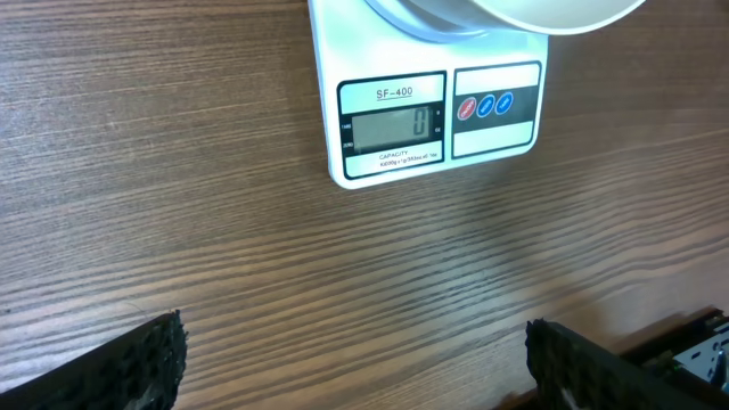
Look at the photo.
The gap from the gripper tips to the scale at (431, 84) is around 16.2 cm.
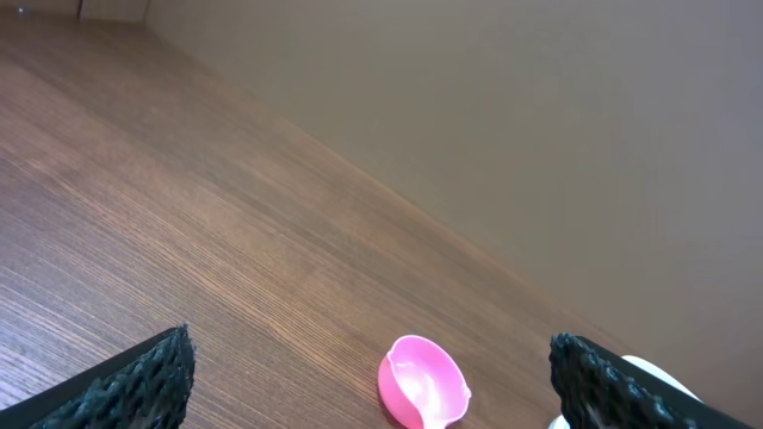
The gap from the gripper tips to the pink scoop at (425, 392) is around 24.8 cm.
